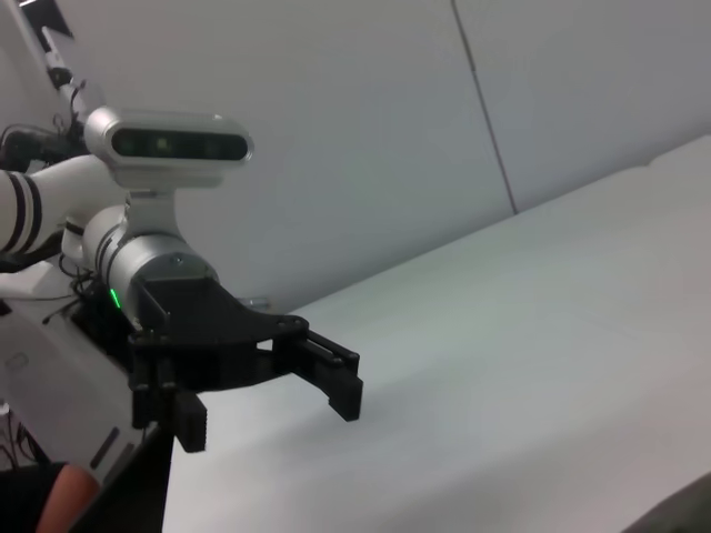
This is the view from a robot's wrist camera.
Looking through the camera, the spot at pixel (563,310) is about 0.569 metres away.
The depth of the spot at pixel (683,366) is 0.441 metres.
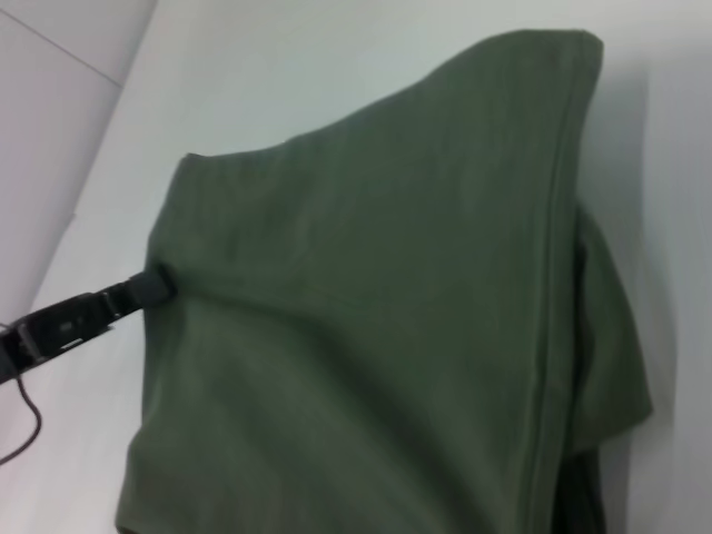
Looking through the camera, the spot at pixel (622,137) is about 0.278 metres away.
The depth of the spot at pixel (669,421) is 0.221 metres.
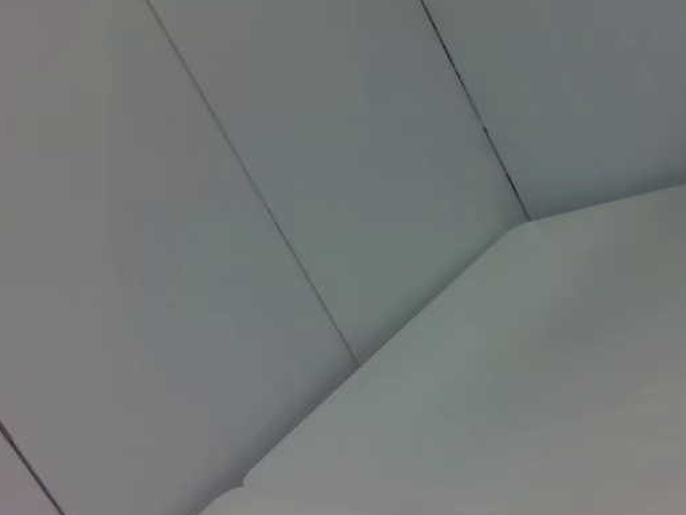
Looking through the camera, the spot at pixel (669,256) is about 0.839 metres away.
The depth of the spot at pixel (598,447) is 0.598 metres.
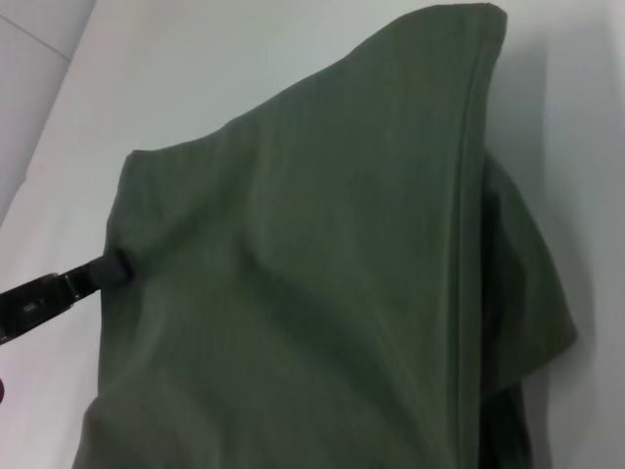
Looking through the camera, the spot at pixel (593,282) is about 0.223 metres away.
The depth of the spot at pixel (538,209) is 0.250 metres.
